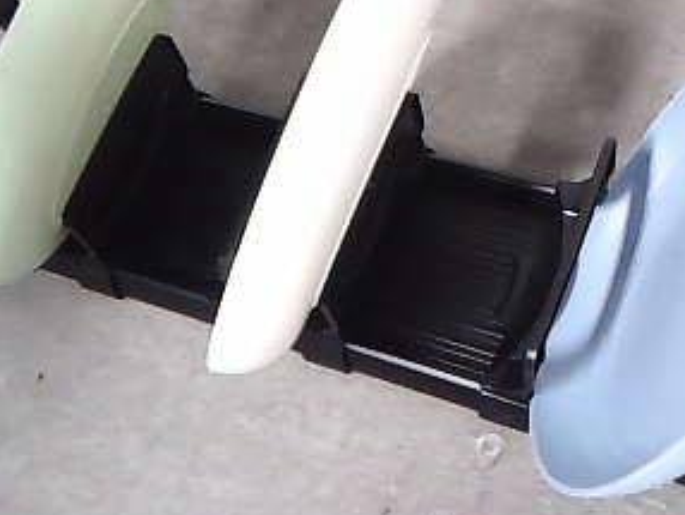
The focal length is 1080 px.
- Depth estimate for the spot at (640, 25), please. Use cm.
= 55.3
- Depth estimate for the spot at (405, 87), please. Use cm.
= 37.3
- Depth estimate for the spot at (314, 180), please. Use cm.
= 34.8
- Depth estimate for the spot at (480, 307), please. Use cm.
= 49.8
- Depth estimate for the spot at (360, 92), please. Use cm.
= 34.8
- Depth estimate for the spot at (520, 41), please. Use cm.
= 56.5
